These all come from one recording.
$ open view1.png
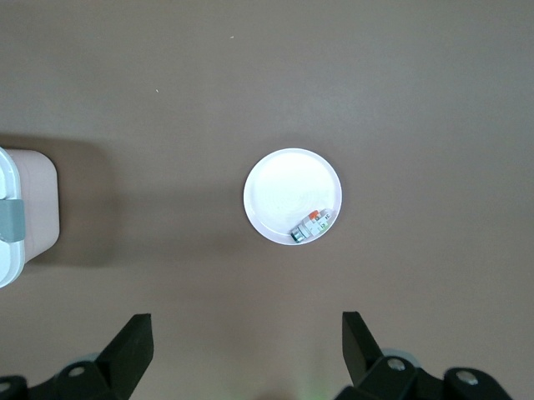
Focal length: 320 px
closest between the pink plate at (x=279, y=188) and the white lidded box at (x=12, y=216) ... The white lidded box
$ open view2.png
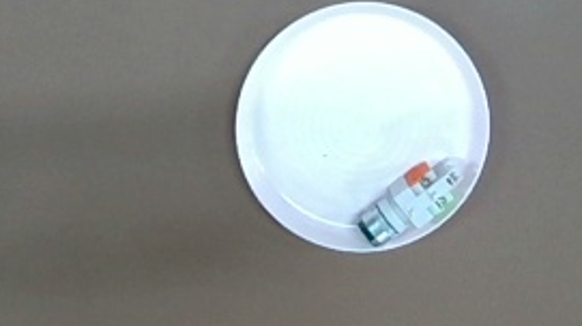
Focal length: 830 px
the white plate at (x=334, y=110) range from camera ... 61.5 centimeters
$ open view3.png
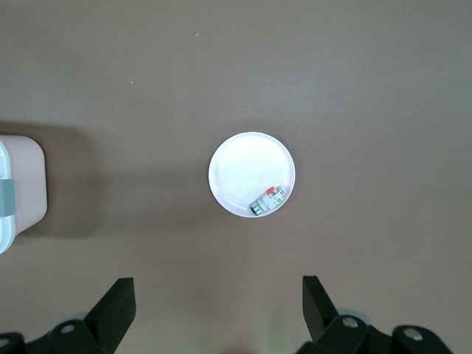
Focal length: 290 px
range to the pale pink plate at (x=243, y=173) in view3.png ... 62.0 centimeters
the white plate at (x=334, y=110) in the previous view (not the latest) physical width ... 18.6 centimeters
